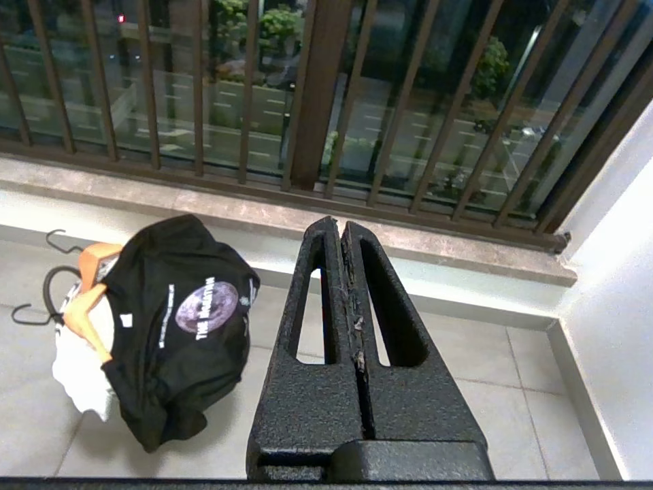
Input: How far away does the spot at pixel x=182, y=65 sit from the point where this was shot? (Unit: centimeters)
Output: 108.6 centimeters.
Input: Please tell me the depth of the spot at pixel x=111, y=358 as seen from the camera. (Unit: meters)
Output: 0.824 meters.
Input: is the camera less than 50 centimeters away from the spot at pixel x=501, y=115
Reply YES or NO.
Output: NO.
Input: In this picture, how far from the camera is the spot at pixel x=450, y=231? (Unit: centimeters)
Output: 134.7 centimeters.
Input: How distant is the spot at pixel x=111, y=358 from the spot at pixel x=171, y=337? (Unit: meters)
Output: 0.116 meters.
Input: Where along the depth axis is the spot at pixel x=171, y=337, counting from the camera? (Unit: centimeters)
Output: 85.4 centimeters.
